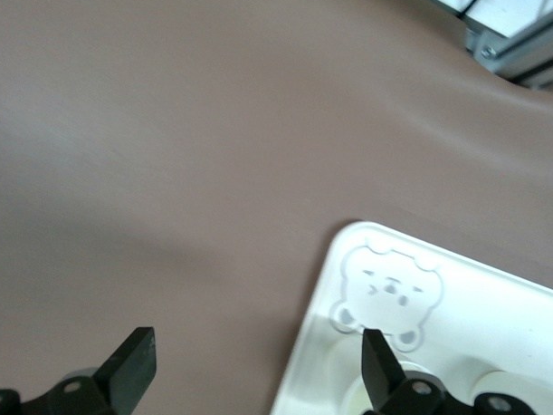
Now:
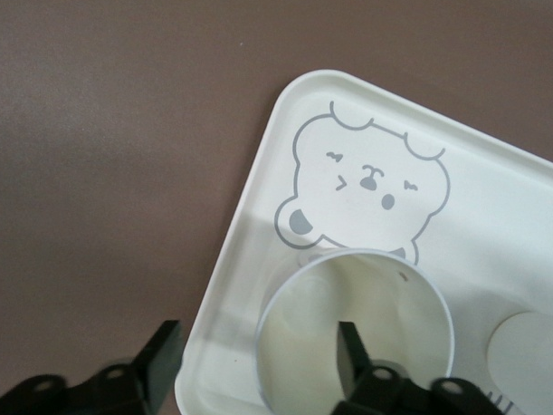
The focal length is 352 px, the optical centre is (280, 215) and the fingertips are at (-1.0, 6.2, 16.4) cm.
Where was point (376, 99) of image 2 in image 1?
[396, 236]
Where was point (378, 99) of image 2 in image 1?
[397, 235]
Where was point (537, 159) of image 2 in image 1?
[495, 270]
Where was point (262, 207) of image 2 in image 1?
[322, 308]
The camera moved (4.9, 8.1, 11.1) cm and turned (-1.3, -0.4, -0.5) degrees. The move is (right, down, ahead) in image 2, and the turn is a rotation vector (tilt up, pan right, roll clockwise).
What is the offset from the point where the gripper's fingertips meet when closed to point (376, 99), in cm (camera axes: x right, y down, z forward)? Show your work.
Same point in image 1: (396, 236)
Lens distortion: small
Corrected for the turn = (396, 236) rotated by (1.3, 0.4, 0.5) degrees = (398, 229)
Parallax in y = 229 - 99 = 130 px
Pixels from centre = 229 - 215 = 14 px
Depth = (focal length · move down - pixels from centre · move ahead) / parallax = (352 · 8.1 - 14 · 11.1) / 130 = (2851.2 - 155.4) / 130 = 2695.8 / 130 = 20.7 cm
Right of the camera = (x - centre x) · depth / focal length = (376 - 280) · 20.7 / 352 = 5.6 cm
Down from the camera = (y - centre y) · depth / focal length = (99 - 215) · 20.7 / 352 = -6.8 cm
From the fingertips = (right, down, depth) - fingertips = (5.6, -6.8, 20.7) - (-1.0, 6.2, 16.4) = (6.6, -13.0, 4.3) cm
Between the fingers? no
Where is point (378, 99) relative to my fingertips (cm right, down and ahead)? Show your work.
Same point in image 1: (397, 235)
Lens distortion: small
Corrected for the turn = (397, 235) rotated by (1.3, 0.4, 0.5) degrees = (399, 228)
Parallax in y = 228 - 99 = 129 px
Pixels from centre = 228 - 215 = 13 px
Depth = (focal length · move down - pixels from centre · move ahead) / parallax = (352 · 8.1 - 13 · 11.1) / 129 = (2851.2 - 144.3) / 129 = 2706.9 / 129 = 21.0 cm
Right of the camera = (x - centre x) · depth / focal length = (378 - 280) · 21.0 / 352 = 5.8 cm
Down from the camera = (y - centre y) · depth / focal length = (99 - 215) · 21.0 / 352 = -6.9 cm
From the fingertips = (right, down, depth) - fingertips = (5.8, -6.9, 21.0) - (-1.0, 6.2, 16.4) = (6.8, -13.1, 4.6) cm
Between the fingers? no
